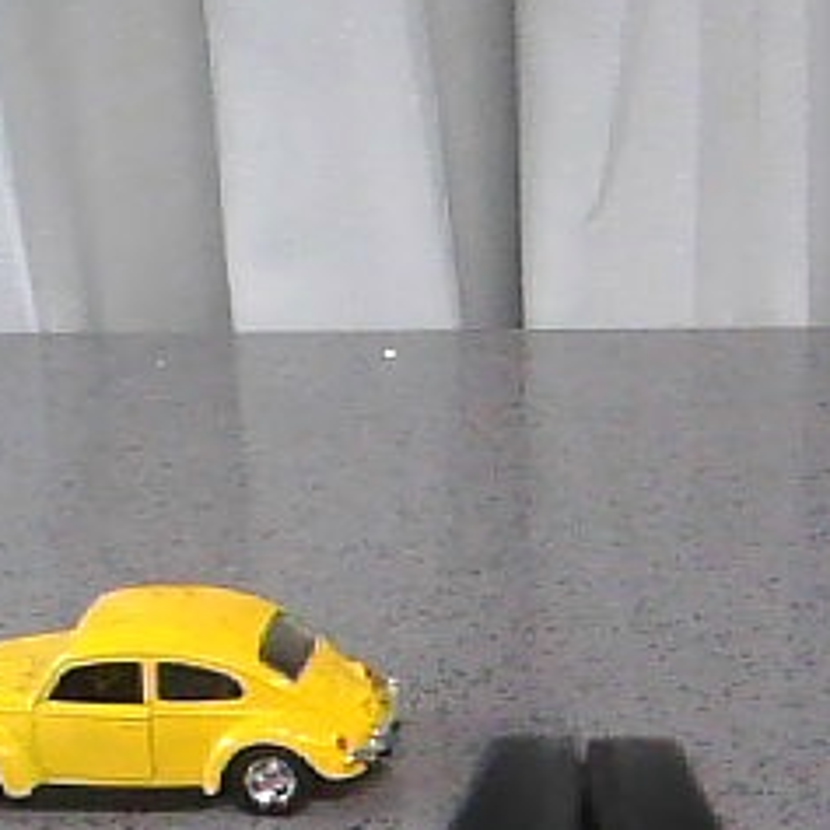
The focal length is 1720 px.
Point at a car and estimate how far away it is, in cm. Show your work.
Pixel: (183, 688)
Opposite edges: (140, 586), (140, 786)
Span in the image = 786 − 586 = 200 px
Real span ≈ 4.6 cm
Distance = focal length × real span ÷ span in the image = 1720 × 4.6 ÷ 200 = 39.6 cm
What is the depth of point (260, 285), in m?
0.777
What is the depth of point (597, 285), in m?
0.763
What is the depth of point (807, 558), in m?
0.516
